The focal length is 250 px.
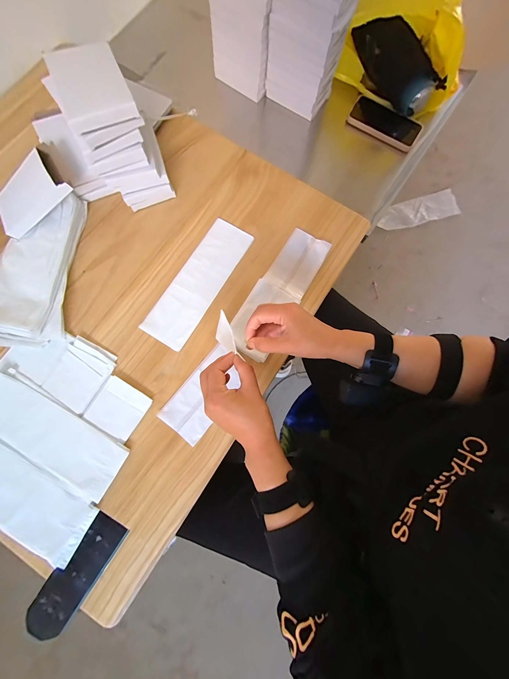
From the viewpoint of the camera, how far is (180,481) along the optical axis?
0.386m

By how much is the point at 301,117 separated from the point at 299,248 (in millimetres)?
384

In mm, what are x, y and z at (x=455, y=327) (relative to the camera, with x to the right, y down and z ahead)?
(786, -45, 967)

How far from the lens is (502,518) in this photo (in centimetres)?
16.2

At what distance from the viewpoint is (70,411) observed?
1.300ft

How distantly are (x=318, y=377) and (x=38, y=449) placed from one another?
18.85 inches

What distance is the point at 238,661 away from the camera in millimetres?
788

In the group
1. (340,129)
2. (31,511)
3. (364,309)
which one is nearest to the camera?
(31,511)

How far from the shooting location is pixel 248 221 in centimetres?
47.5

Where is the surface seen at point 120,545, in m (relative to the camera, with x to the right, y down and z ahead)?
(-0.196, 0.302, 0.363)

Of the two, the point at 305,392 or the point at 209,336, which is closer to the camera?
the point at 209,336

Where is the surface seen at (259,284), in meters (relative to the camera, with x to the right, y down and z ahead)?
(0.010, -0.099, 0.442)

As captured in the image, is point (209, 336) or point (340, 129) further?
point (340, 129)

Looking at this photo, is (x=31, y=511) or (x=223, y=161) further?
(x=223, y=161)

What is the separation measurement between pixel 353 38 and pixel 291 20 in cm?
24.9

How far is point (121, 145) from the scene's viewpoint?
358 millimetres

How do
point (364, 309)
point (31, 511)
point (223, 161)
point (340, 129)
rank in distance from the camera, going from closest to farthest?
point (31, 511), point (223, 161), point (340, 129), point (364, 309)

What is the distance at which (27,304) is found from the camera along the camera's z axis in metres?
0.406

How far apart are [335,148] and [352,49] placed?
0.213m

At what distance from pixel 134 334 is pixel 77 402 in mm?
139

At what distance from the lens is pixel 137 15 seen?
576mm

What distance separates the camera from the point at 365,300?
1009 mm

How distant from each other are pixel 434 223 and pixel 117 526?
4.771 ft
